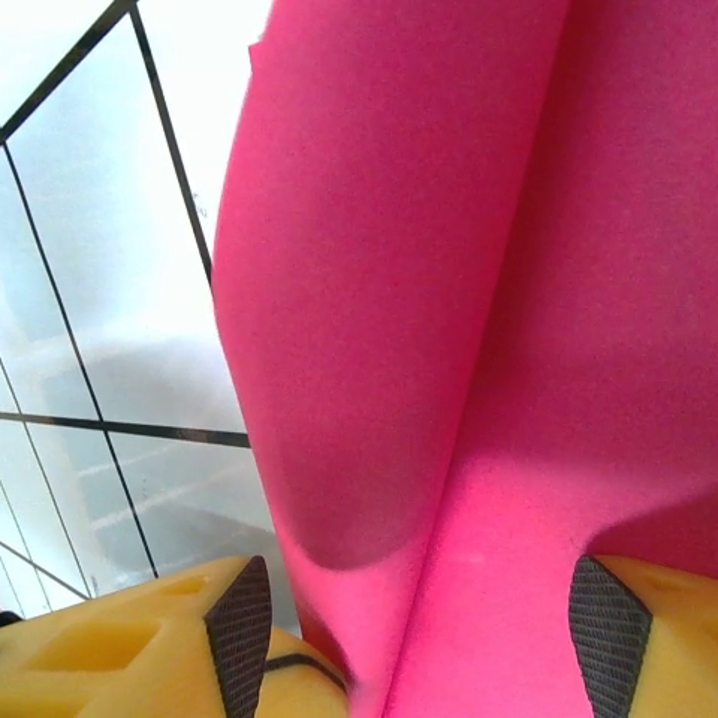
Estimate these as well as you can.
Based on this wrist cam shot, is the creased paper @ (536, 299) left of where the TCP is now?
no
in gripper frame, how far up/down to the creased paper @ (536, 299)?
up: 4.3 cm
